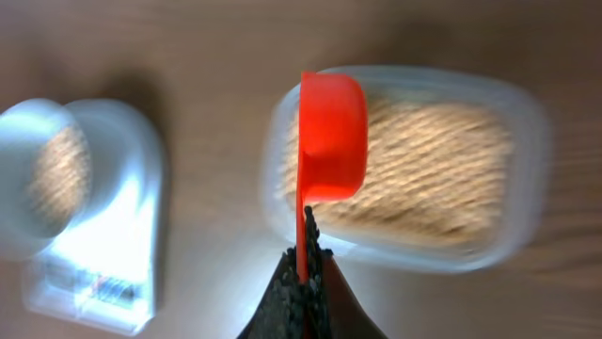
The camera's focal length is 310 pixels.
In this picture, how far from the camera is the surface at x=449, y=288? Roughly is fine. 25 cm
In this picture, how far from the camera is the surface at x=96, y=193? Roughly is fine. 26 cm
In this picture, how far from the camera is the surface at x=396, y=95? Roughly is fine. 20 cm
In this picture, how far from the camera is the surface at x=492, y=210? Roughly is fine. 19 cm
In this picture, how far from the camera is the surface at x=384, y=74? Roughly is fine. 19 cm
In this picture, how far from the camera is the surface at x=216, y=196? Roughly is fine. 30 cm
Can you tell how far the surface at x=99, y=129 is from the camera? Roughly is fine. 27 cm
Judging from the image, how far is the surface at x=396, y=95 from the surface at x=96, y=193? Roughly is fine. 25 cm
